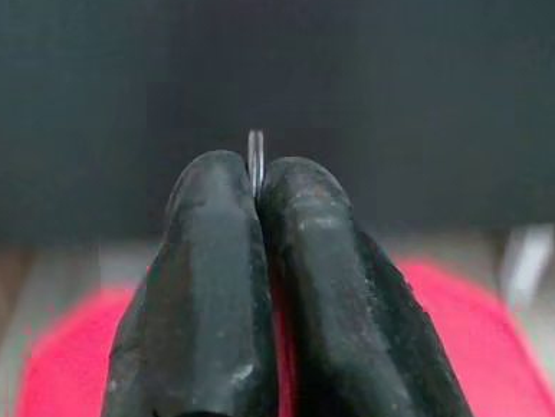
the point at (x=289, y=199) distance to camera ... 7.7 cm
depth of the point at (x=348, y=252) ... 6.6 cm
depth order the point at (x=5, y=337) vs the point at (x=58, y=291) - farther ... the point at (x=58, y=291)
dist the point at (x=5, y=337) to the point at (x=19, y=314) ... 5.0 cm
the point at (x=19, y=314) range from camera ... 84.6 cm
the point at (x=391, y=283) depth ... 6.4 cm
distance from camera to the point at (x=514, y=364) ... 30.1 cm
range the point at (x=391, y=283) to the point at (x=58, y=291) ... 96.6 cm
